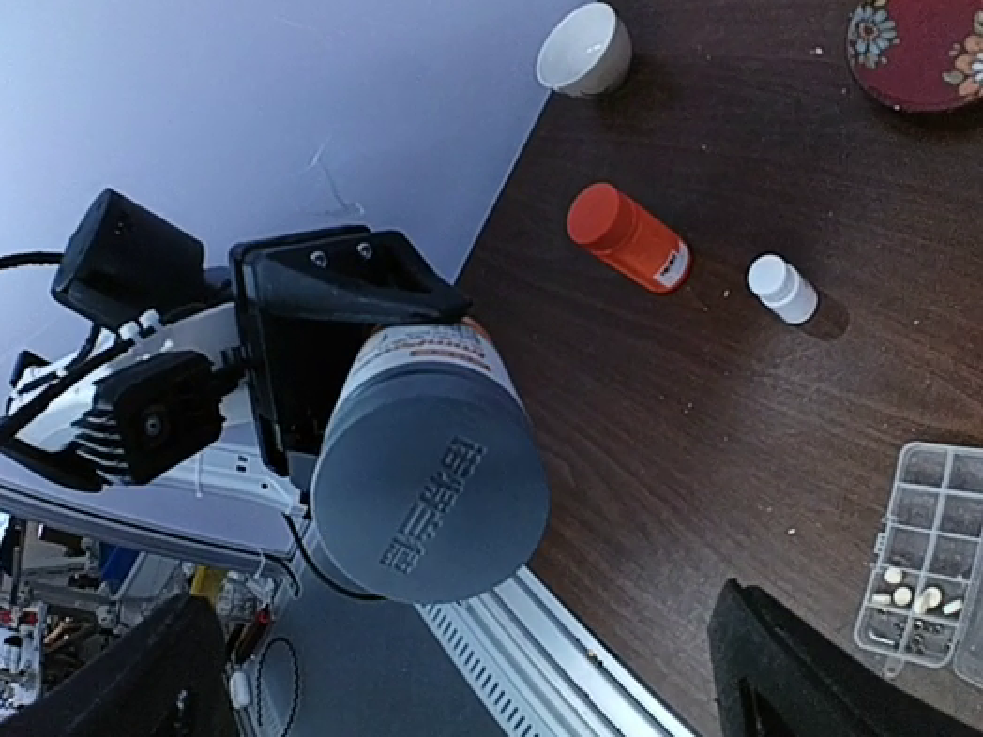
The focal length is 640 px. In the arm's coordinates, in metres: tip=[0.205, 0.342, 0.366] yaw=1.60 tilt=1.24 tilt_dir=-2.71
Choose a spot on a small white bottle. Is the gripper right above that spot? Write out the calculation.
Small white bottle: at (773, 280)
Where the gripper would land: (910, 615)
Gap right in the image ≈ -0.013 m
Gap up in the image ≈ 0.226 m
Image right, in the arm's axes = (cos(yaw), sin(yaw)) = (cos(1.60), sin(1.60)) = (-0.029, 1.000)
Image up, in the arm's axes = (-sin(yaw), cos(yaw)) = (-1.000, -0.029)
Move = gap right × image right + gap up × image up = -0.013 × (-0.029, 1.000) + 0.226 × (-1.000, -0.029) = (-0.226, -0.020) m
Goal = tip + move = (0.205, 0.342) + (-0.226, -0.020) = (-0.021, 0.322) m
Length of the move = √((-0.226)² + (-0.020)²) = 0.227 m
Lined up (within 0.02 m)? 0.227 ≥ 0.02, so no
